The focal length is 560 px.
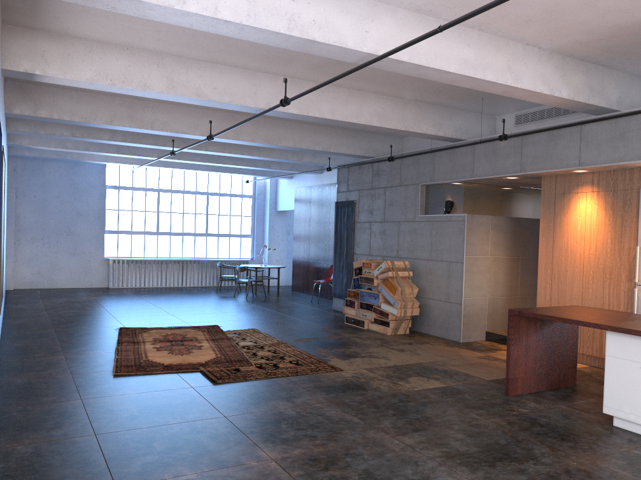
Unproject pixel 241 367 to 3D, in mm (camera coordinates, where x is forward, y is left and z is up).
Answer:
(7060, 983, -1599)

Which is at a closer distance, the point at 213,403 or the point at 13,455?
the point at 13,455

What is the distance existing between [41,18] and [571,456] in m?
6.80

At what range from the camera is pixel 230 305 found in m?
13.3

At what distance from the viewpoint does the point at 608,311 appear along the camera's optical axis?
6080 millimetres

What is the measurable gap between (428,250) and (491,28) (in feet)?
15.7

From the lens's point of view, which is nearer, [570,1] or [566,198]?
[570,1]

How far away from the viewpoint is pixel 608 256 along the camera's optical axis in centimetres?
746

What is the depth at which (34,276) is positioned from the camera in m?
15.9

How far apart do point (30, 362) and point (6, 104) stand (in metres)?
4.28

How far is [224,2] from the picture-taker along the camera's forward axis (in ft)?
15.6

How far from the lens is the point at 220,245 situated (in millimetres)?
18467

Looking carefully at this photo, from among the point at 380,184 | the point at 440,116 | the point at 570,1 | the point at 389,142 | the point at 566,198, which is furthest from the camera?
the point at 389,142

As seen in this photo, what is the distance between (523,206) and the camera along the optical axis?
10.1m

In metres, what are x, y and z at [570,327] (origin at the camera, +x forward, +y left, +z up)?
(6.53, -2.95, -1.04)

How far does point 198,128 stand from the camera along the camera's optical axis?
1047 cm

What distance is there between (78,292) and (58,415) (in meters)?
11.0

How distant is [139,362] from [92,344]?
1580 millimetres

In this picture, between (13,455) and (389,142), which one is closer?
(13,455)

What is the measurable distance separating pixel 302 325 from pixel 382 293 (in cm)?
173

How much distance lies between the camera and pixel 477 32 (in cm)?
606

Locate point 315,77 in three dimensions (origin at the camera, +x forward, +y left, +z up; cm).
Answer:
(812, 7, 233)

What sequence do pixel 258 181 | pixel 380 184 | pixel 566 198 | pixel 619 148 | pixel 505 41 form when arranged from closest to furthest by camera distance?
pixel 505 41, pixel 619 148, pixel 566 198, pixel 380 184, pixel 258 181
